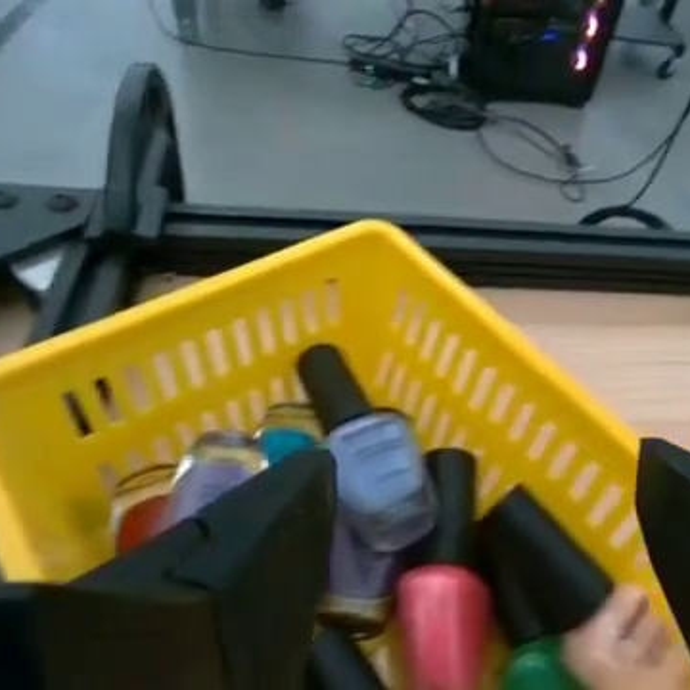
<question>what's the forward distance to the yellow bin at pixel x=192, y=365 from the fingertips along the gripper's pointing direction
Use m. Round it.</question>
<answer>0.05 meters or so.</answer>
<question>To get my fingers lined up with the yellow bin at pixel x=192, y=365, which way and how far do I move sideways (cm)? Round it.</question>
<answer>Roughly 7 centimeters left for the yellow bin at pixel x=192, y=365.</answer>
